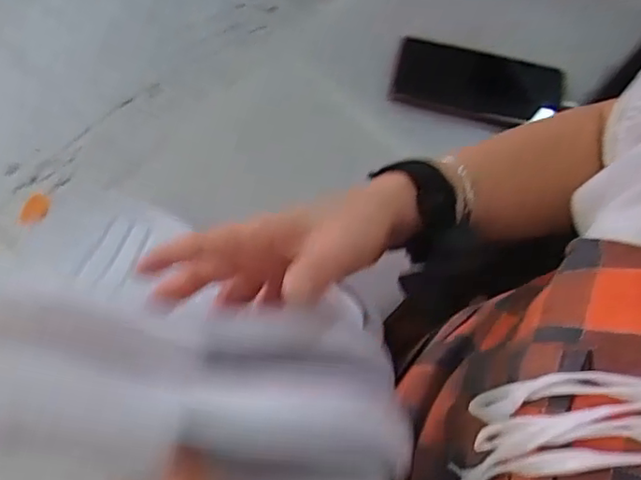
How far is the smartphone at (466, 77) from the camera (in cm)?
59.9
